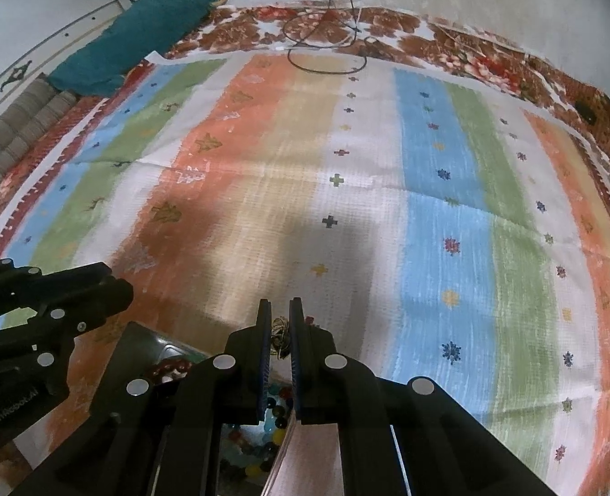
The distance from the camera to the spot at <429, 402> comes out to 62 mm.
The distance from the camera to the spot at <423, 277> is 262 mm.
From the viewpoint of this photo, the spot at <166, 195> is 318 mm away.
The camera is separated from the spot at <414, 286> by 257 mm.
